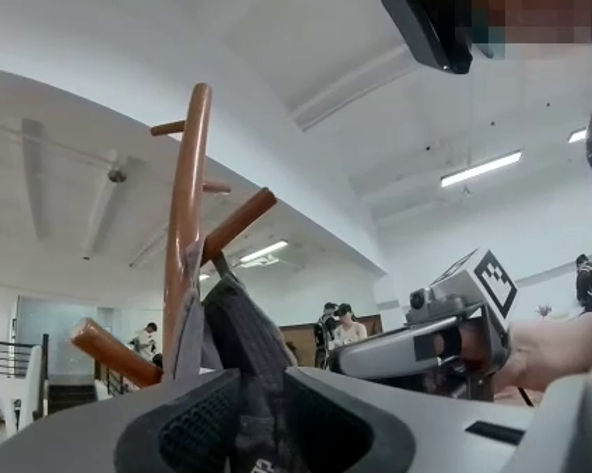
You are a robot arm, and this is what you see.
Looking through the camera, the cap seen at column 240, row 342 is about 15.3 cm away.
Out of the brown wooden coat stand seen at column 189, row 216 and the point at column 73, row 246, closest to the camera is the brown wooden coat stand seen at column 189, row 216.
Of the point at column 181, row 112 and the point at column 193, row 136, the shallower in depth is the point at column 193, row 136.
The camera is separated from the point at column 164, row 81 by 95.0 cm.
